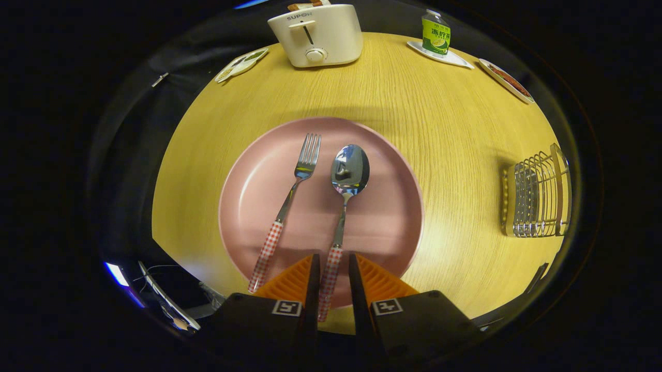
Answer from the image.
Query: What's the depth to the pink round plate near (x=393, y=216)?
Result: About 14.5 centimeters.
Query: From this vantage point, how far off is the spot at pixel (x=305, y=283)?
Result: 9.5 centimeters from the camera.
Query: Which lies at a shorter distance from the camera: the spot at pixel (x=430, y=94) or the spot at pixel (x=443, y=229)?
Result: The spot at pixel (x=443, y=229) is the nearer one.
